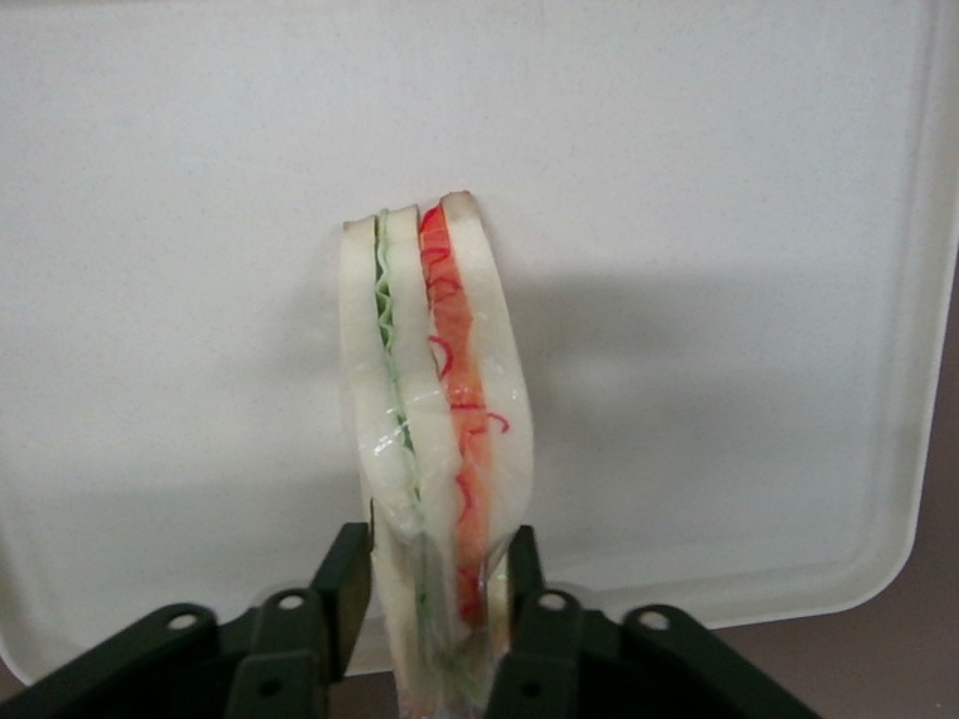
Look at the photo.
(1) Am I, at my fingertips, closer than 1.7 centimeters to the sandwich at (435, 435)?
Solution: no
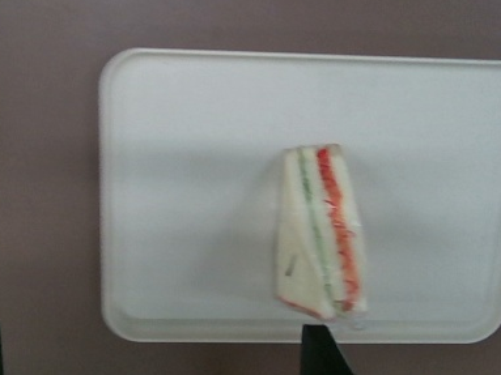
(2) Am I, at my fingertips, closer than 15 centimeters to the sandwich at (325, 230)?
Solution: no
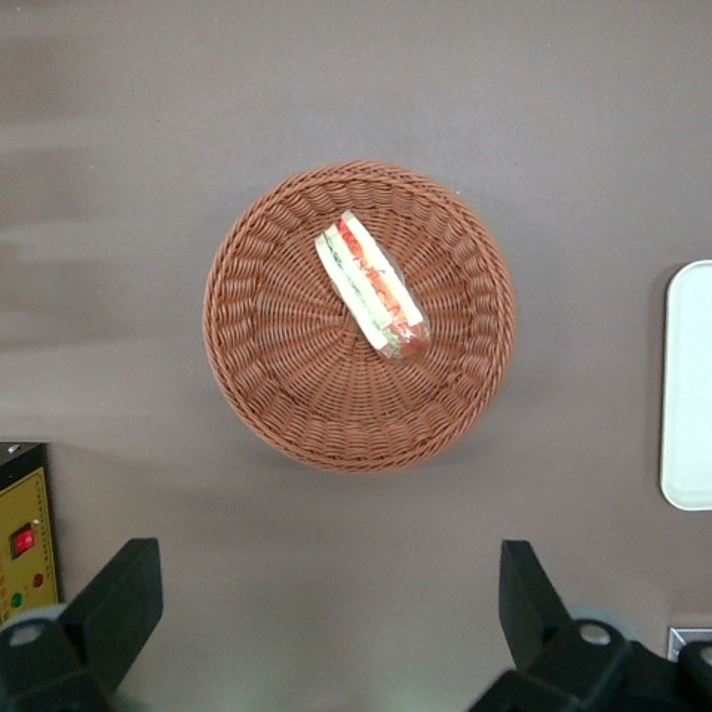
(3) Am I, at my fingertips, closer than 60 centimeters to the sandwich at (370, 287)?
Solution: yes
